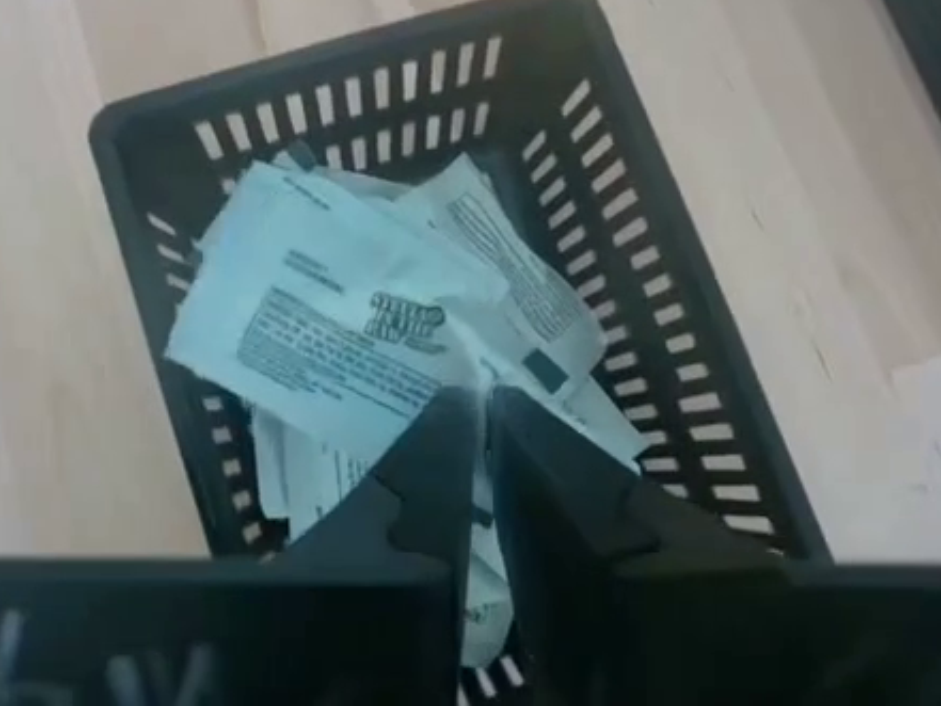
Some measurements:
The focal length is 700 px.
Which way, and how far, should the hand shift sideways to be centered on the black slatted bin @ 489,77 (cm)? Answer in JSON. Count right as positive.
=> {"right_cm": 1.0}
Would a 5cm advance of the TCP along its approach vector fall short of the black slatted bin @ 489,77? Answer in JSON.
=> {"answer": true}
